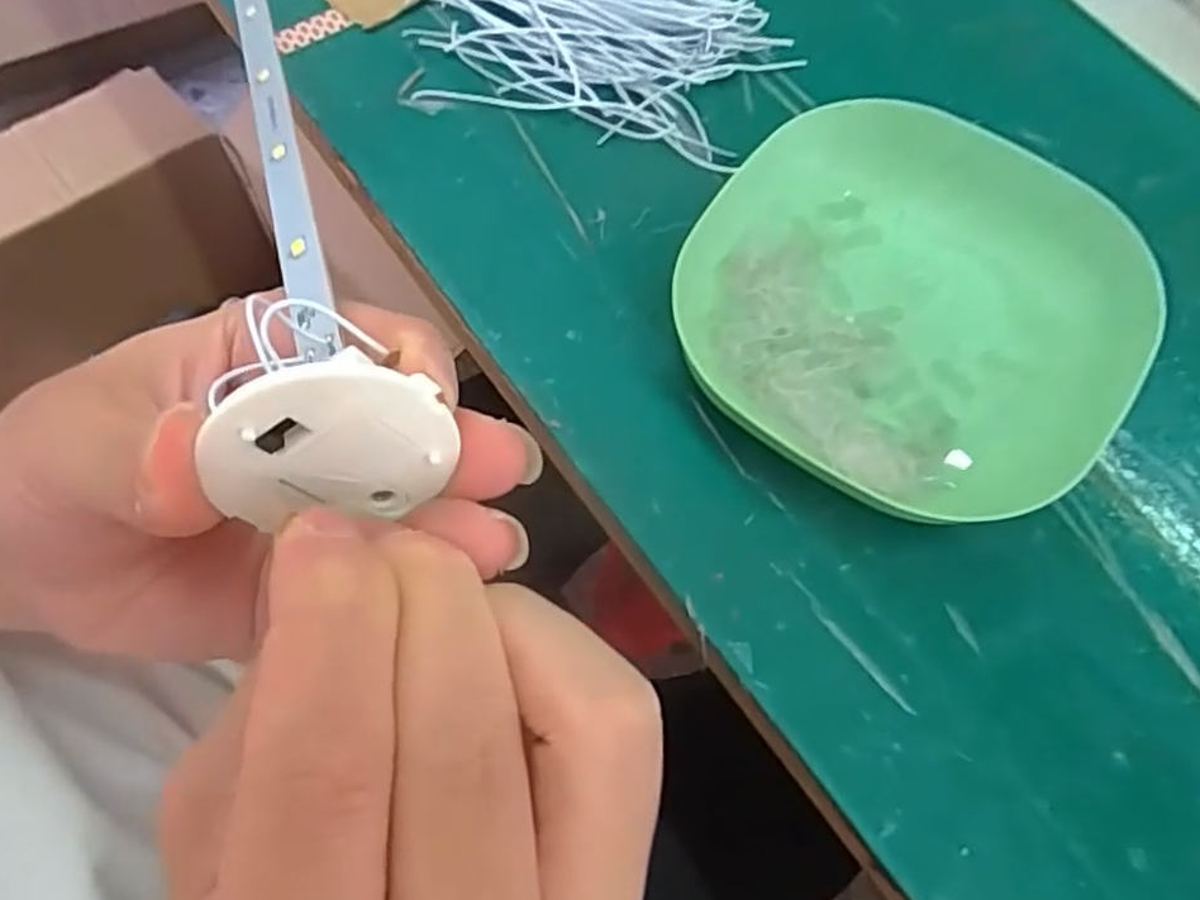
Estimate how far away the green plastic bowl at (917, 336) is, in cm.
27.3
